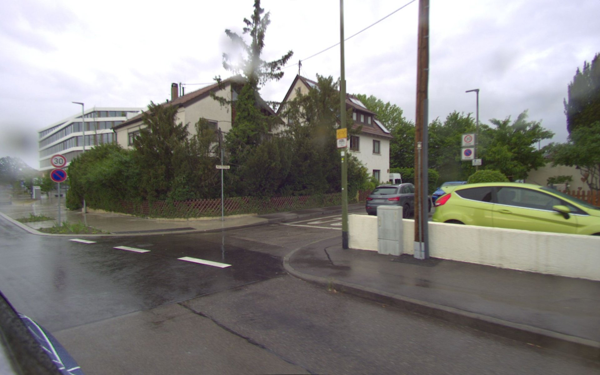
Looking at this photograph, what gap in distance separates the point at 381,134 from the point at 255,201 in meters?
19.5

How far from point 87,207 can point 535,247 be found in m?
26.2

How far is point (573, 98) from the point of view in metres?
14.3

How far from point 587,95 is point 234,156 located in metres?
16.7

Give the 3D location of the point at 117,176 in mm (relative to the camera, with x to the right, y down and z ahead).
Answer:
(-8607, -489, 15129)

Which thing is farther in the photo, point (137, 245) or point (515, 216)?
point (137, 245)

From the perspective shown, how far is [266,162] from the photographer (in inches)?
582

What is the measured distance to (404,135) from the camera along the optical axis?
43127 mm

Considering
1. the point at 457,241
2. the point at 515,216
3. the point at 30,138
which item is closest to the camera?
the point at 457,241

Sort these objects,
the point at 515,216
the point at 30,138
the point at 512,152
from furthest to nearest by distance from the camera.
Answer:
the point at 512,152 → the point at 30,138 → the point at 515,216

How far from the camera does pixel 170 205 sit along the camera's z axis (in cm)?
1413

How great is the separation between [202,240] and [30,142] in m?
8.25

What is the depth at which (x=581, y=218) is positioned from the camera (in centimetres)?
557

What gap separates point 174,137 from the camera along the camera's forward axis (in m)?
13.9

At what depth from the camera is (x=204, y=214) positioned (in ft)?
46.2

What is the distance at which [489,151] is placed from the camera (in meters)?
15.3

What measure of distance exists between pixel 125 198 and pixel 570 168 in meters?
23.8

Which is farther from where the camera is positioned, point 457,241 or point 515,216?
point 515,216

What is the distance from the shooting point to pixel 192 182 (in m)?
14.1

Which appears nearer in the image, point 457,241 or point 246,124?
point 457,241

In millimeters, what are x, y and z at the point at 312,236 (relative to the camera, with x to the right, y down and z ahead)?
(535, 1576, 10082)

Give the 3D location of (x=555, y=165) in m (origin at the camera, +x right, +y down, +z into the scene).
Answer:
(11.34, -0.90, 13.62)

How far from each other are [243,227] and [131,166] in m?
5.99
